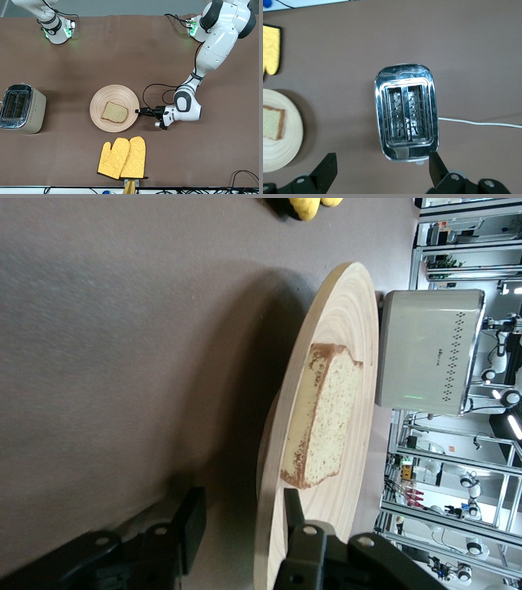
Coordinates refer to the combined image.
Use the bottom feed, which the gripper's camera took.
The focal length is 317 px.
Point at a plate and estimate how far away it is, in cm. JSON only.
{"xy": [359, 321], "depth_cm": 30.0}
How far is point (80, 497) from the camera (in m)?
0.106
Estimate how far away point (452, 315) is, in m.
0.571
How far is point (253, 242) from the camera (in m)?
0.183
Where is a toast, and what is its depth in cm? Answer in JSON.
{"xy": [326, 413], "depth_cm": 22.1}
